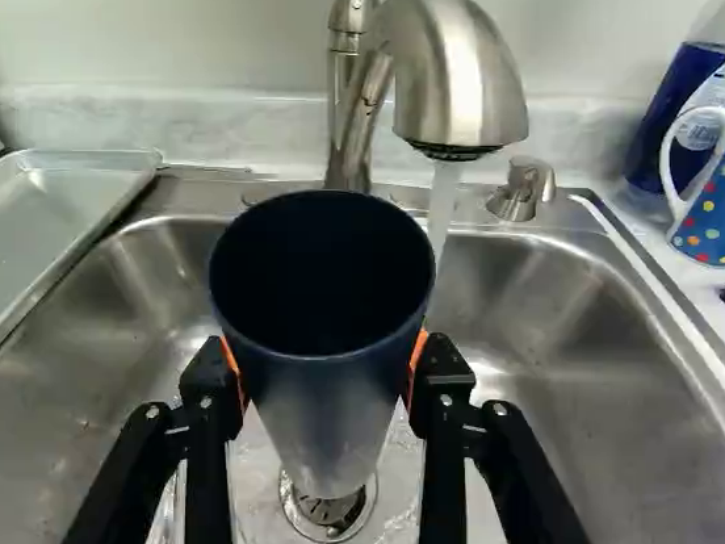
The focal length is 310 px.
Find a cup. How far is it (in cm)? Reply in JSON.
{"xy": [321, 275], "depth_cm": 15.7}
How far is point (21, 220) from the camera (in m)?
0.35
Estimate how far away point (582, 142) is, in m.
0.38
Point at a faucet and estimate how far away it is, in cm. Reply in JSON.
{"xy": [461, 108], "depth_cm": 11.4}
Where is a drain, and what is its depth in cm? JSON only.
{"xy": [325, 521], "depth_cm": 33.6}
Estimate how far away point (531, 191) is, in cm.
33.4
